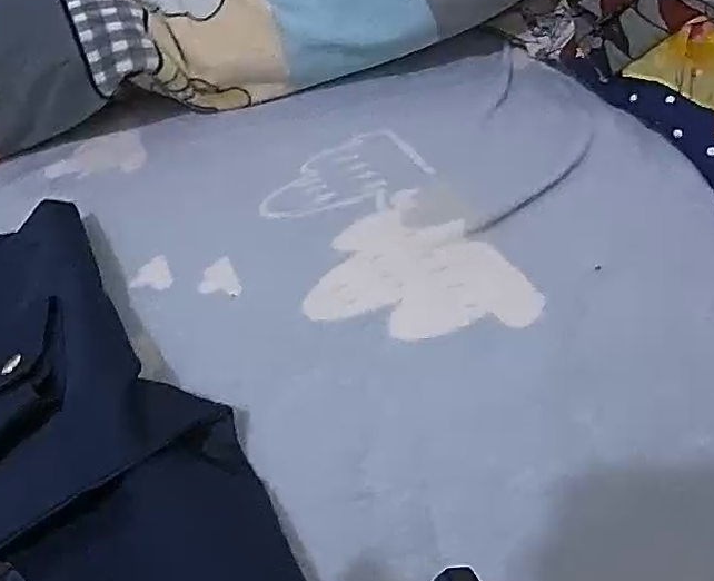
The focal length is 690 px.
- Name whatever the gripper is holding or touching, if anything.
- Nothing that can be seen
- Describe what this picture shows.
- A pale blue-grey sheet with cream cloud-like and heart shapes is spread out, with dark navy fabric at the left and patterned bedding along the top.
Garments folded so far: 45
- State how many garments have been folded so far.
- 45 garments have been folded so far.
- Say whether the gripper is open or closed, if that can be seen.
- Can't tell; gripper not clearly visible
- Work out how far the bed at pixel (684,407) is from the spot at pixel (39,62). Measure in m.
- Roughly 0.527 m.
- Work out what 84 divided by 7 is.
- 12
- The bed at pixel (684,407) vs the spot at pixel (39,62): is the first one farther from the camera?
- no
